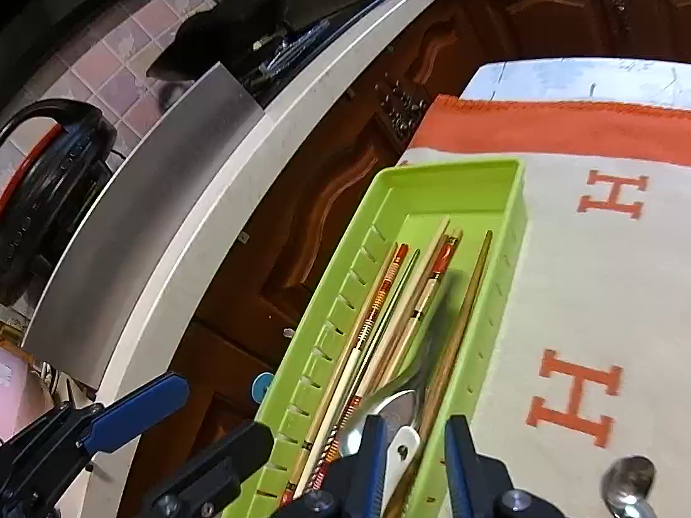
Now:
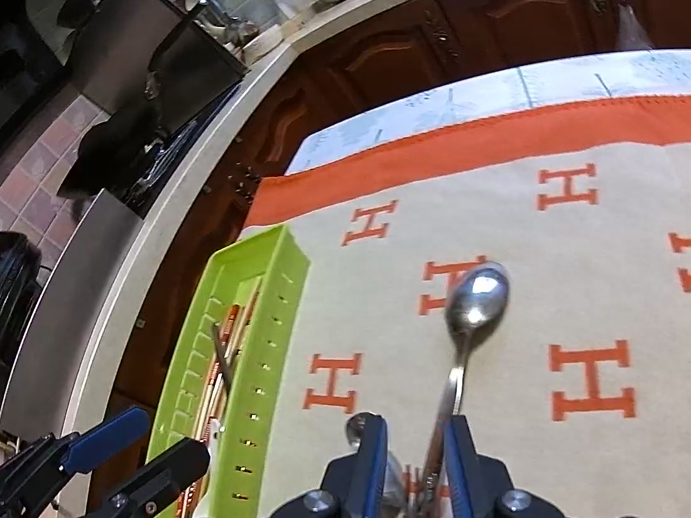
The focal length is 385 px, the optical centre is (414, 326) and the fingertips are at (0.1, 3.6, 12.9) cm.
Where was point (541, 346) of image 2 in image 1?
out of view
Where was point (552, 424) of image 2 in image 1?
out of view
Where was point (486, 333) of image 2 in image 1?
out of view
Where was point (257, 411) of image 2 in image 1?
[465, 414]
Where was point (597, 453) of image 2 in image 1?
out of view
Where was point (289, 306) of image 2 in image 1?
[508, 272]
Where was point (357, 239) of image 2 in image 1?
[598, 209]
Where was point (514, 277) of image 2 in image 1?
out of view
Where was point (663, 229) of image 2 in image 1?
out of view
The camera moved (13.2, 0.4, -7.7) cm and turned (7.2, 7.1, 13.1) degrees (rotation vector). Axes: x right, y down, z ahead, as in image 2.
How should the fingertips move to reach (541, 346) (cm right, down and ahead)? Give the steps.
In image 1: out of view, so can't triangulate
Estimated depth ~ 21.6 cm
Right of the camera ~ 7.4 cm
Down from the camera ~ 1.1 cm
From the fingertips = (right, down, depth) - fingertips = (7.4, 1.1, 21.6) - (0.1, 3.6, 12.9) = (7.3, -2.5, 8.7) cm
Is that point where the fingertips would close? no
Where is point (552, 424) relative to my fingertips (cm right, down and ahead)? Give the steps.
In image 1: out of view, so can't triangulate
Estimated depth ~ 19.2 cm
Right of the camera ~ 7.4 cm
Down from the camera ~ 5.3 cm
From the fingertips = (right, down, depth) - fingertips = (7.4, 5.3, 19.2) - (0.1, 3.6, 12.9) = (7.3, 1.7, 6.3) cm
Is that point where the fingertips would close? no
